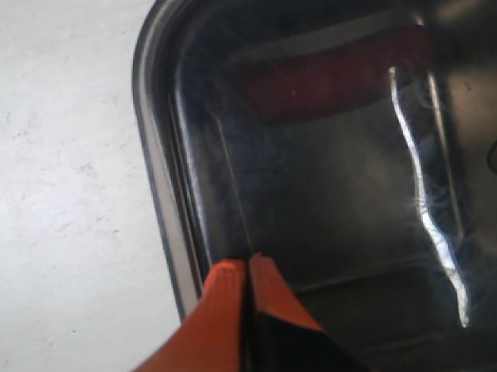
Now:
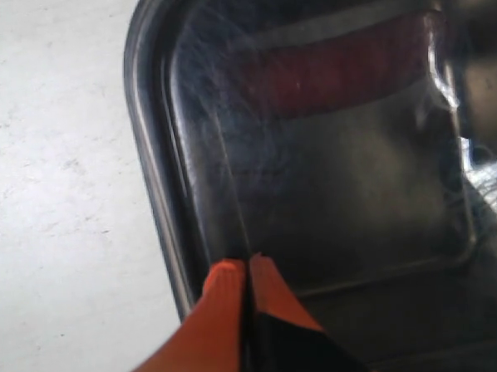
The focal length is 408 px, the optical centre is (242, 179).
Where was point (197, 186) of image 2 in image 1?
[199, 186]
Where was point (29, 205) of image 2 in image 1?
[45, 207]
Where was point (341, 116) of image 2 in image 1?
[333, 121]
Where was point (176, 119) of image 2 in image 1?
[180, 121]
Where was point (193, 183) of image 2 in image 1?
[195, 183]
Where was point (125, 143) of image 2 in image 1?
[134, 148]
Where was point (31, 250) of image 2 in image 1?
[46, 250]
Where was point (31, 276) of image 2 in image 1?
[46, 275]
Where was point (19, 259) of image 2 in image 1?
[34, 258]
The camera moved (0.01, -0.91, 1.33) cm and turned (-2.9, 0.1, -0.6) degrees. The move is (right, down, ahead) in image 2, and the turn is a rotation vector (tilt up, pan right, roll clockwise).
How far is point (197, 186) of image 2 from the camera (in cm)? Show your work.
Same point in image 1: (199, 186)
Lens distortion: small
Without the rotation = (199, 186) rotated by (2.9, -0.1, 0.6) degrees = (198, 165)
Parallax in y = 165 - 186 = -21 px
Pixels from centre = 165 - 179 = -14 px
Depth = (focal length * move down - pixels from centre * move ahead) / parallax = (408 * (-0.91) - (-14) * 1.33) / (-21) = (-371.28 - (-18.62)) / (-21) = -352.66 / (-21) = 16.8 cm
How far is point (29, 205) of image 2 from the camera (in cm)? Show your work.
Same point in image 1: (45, 207)
Lens distortion: small
Without the rotation = (45, 207) rotated by (2.9, -0.1, 0.6) degrees = (44, 184)
Parallax in y = 184 - 205 = -21 px
Pixels from centre = 184 - 179 = 5 px
Depth = (focal length * move down - pixels from centre * move ahead) / parallax = (408 * (-0.91) - 5 * 1.33) / (-21) = (-371.28 - 6.65) / (-21) = -377.93 / (-21) = 18.0 cm
